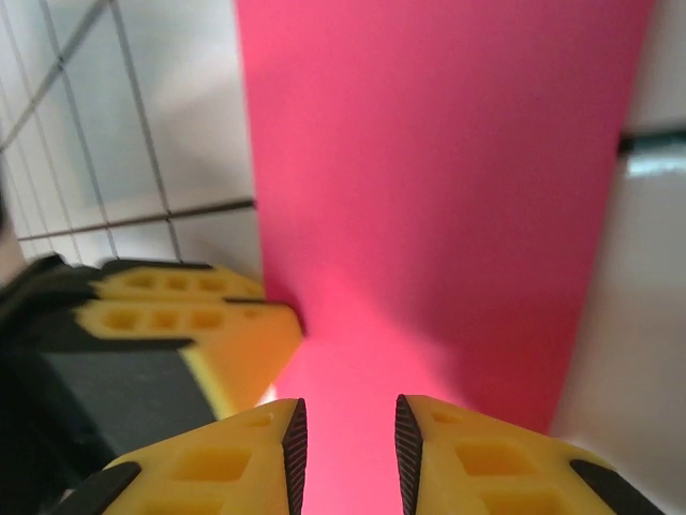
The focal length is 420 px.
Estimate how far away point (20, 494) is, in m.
0.113
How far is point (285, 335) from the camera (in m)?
0.137
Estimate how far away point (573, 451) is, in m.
0.065
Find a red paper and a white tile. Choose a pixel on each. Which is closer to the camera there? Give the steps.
Red paper: at (434, 138), depth ≈ 9.3 cm
White tile: at (97, 70), depth ≈ 21.7 cm
Depths: 9.3 < 21.7
Answer: red paper
